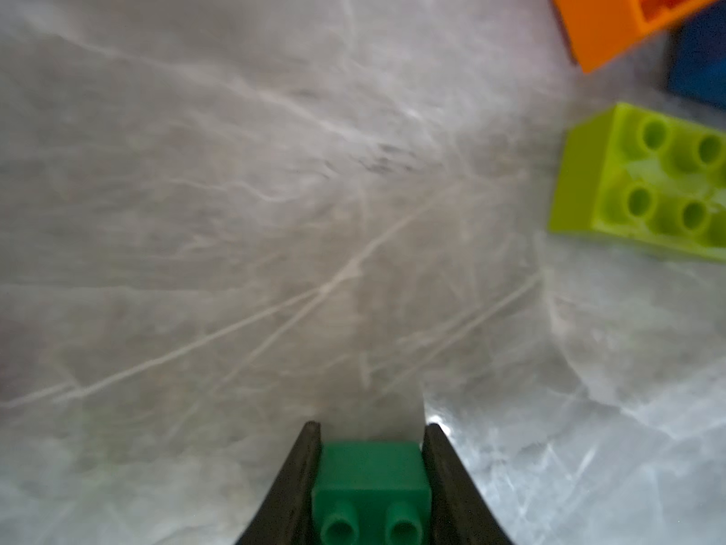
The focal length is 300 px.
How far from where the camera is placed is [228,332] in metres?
0.095

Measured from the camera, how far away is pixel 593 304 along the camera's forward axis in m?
0.102

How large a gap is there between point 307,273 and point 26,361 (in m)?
0.085

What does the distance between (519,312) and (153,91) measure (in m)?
0.128

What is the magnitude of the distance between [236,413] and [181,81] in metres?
0.094

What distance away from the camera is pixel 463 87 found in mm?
93

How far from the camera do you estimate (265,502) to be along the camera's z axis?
0.066 meters

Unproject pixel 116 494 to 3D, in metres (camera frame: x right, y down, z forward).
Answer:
(-0.076, 0.065, 0.097)

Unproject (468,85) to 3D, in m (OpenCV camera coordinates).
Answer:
(0.033, -0.054, 0.093)

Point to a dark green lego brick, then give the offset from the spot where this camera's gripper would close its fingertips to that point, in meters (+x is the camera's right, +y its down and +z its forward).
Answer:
(370,491), offset (-0.001, 0.001, -0.019)

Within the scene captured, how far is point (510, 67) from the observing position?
0.094 metres

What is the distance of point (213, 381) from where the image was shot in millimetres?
96

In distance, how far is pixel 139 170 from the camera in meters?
0.090

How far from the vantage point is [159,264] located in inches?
3.64
